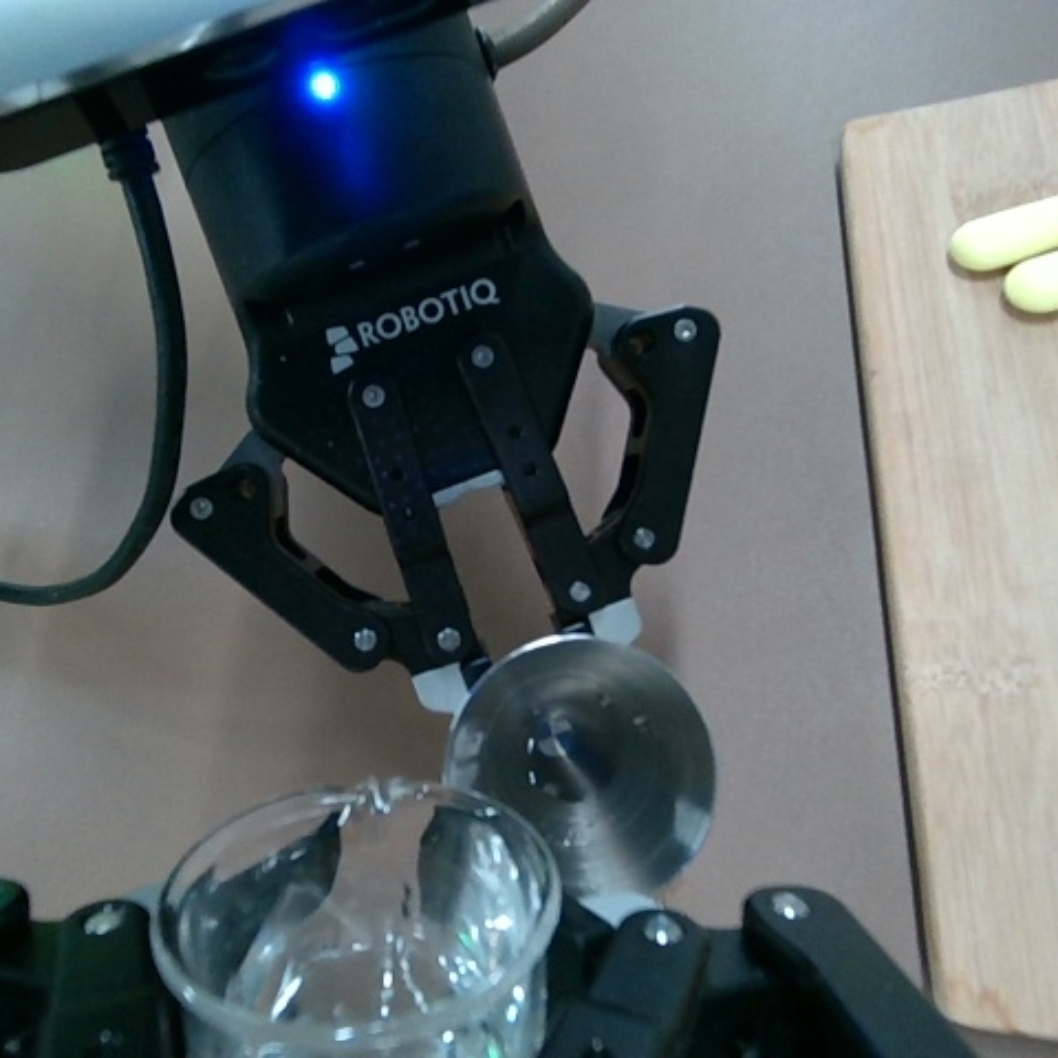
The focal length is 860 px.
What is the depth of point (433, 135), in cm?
16.3
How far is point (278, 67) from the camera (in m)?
0.153
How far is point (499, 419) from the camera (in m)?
0.182
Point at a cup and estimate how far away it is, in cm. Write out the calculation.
Position in the image: (378, 915)
Edges: (155, 919), (556, 919)
Span in the image = 556 - 155 = 401 px
Actual span ≈ 5.0 cm
Distance = focal length · actual span / span in the image = 860 · 5.0 / 401 = 10.7 cm
